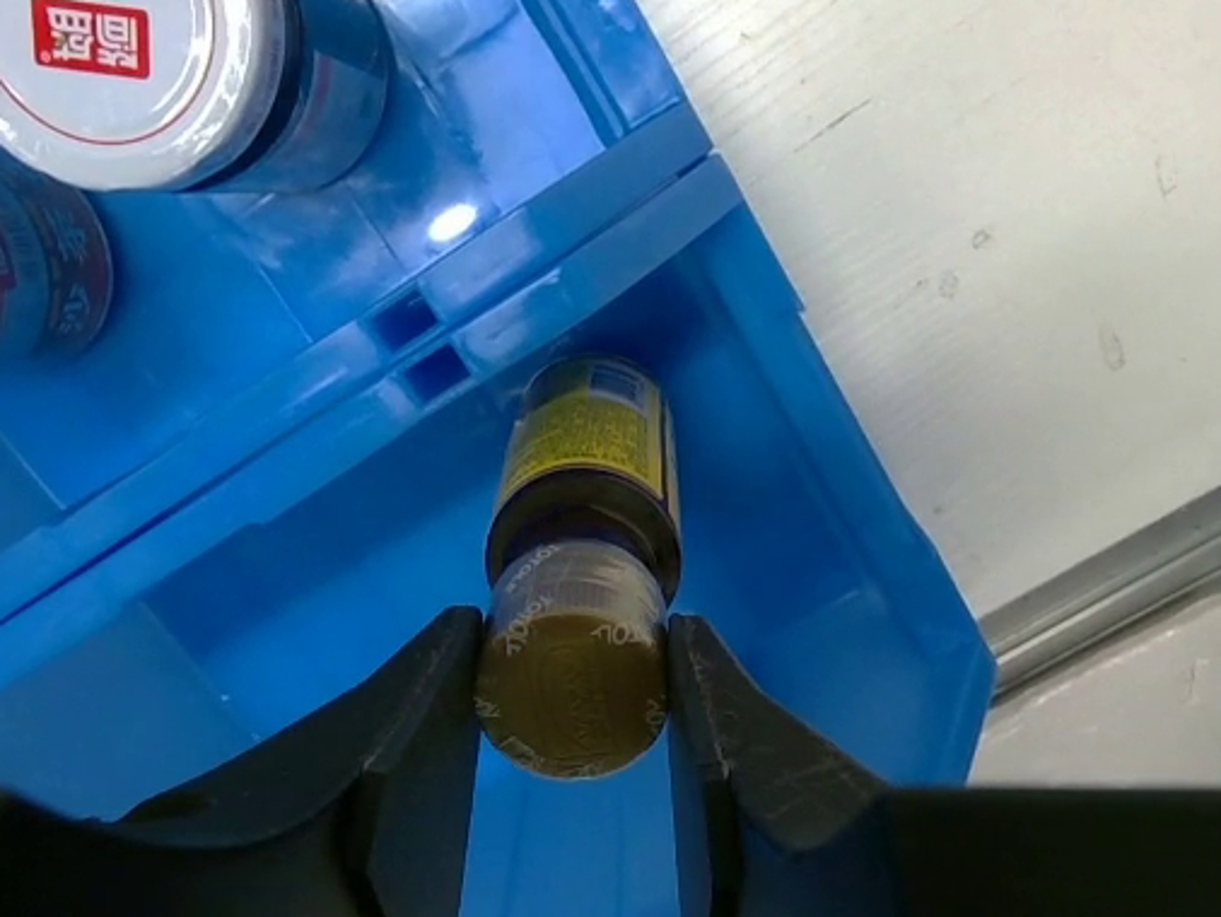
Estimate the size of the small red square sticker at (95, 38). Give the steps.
Physical size ≈ 2.0 cm
Edge pixels: (33, 31), (148, 44)
Apparent size = √((148 − 33)² + (44 − 31)²) = 116 px
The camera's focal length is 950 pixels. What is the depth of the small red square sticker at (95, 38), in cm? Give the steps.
Depth = focal length × physical size ÷ apparent size = 950 × 2.0 ÷ 116 = 16.4 cm
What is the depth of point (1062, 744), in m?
0.316
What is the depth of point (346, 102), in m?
0.220
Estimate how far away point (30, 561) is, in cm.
18.7
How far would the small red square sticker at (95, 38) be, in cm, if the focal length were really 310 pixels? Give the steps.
Depth = focal length × physical size ÷ apparent size = 310 × 2.0 ÷ 116 = 5.3 cm
